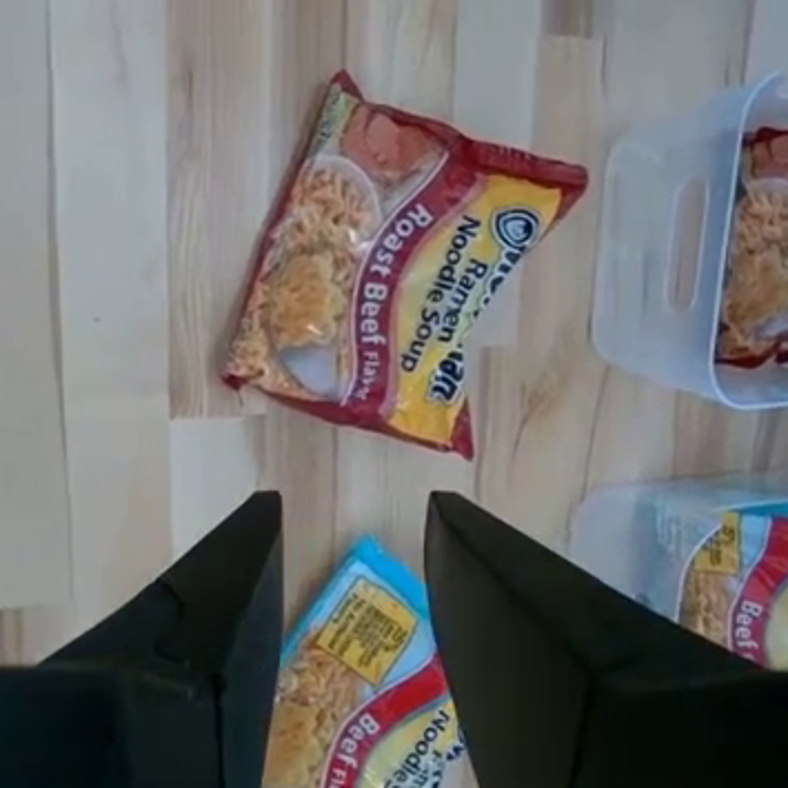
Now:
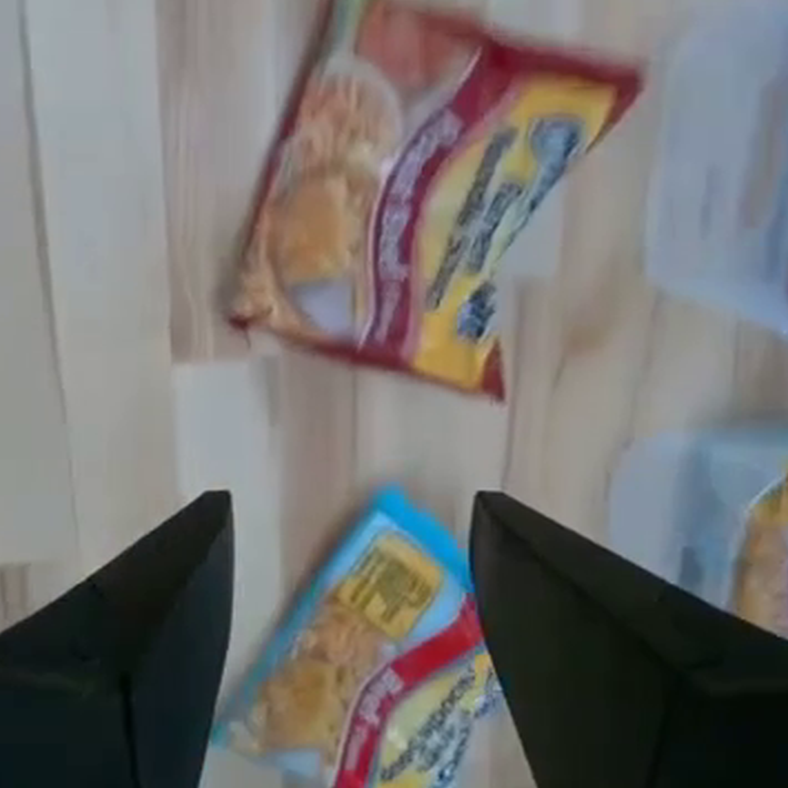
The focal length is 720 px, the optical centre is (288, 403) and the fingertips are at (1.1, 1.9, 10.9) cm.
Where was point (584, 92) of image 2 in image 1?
[538, 188]
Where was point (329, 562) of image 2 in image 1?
[309, 609]
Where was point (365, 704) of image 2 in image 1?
[343, 747]
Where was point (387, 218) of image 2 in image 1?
[368, 292]
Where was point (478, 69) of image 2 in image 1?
[448, 166]
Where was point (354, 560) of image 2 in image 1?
[332, 607]
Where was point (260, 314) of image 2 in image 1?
[253, 375]
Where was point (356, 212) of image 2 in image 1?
[340, 286]
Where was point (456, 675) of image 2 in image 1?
[428, 718]
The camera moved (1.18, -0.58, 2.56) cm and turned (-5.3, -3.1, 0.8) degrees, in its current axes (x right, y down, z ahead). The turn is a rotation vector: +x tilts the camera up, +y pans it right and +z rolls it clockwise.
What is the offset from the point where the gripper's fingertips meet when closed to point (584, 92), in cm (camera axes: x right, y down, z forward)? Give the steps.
In image 1: (538, 188)
Lens distortion: small, but the shift is too small to rely on once the turn is undone
Depth by eye ≈ 24.9 cm
Right of the camera ≈ 10.3 cm
Down from the camera ≈ -10.9 cm
From the fingertips = (right, down, depth) - fingertips = (10.3, -10.9, 24.9) - (1.1, 1.9, 10.9) = (9.2, -12.8, 14.0) cm
Is that point where the fingertips would close? no
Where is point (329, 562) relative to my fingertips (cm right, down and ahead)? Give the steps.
In image 1: (309, 609)
Lens distortion: small
Corrected for the turn = (309, 609) rotated by (5.3, 3.1, -0.8) degrees = (350, 539)
Parallax in y = 539 - 562 = -23 px
Pixels from centre = 539 - 403 = 136 px
Depth = (focal length · move down - pixels from centre · move ahead) / parallax = (720 · (-0.58) - 136 · 2.56) / (-23) = (-417.6 - 348.16) / (-23) = -765.76 / (-23) = 33.3 cm
Right of the camera = (x - centre x) · depth / focal length = (329 - 288) · 33.3 / 720 = 1.9 cm
Down from the camera = (y - centre y) · depth / focal length = (562 - 403) · 33.3 / 720 = 7.4 cm
From the fingertips = (right, down, depth) - fingertips = (1.9, 7.4, 33.3) - (1.1, 1.9, 10.9) = (0.8, 5.5, 22.4) cm
Is that point where the fingertips would close? no
